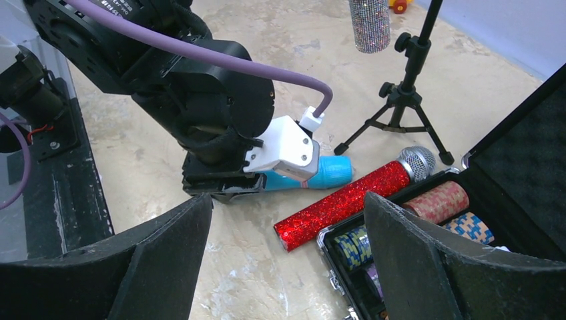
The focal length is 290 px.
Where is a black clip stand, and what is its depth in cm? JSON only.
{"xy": [404, 98], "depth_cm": 37.1}
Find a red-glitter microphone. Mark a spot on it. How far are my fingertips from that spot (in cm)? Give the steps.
Where the fingertips would meet: at (284, 215), depth ≈ 14.8 cm
Red-glitter microphone: at (413, 167), depth ≈ 37.2 cm
Ahead = object depth - fingertip depth = 37.2 - 14.8 = 22.4 cm
Right of the fingertips ≈ 16.3 cm
Down from the fingertips ≈ -2.2 cm
Straight-line distance = √(ahead² + right² + down²) = √(22.4² + 16.3² + (-2.2)²) = 27.8 cm
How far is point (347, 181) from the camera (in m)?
0.387
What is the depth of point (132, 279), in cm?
7.5
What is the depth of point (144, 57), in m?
0.211
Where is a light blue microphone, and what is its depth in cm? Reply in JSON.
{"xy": [333, 177], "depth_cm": 38.1}
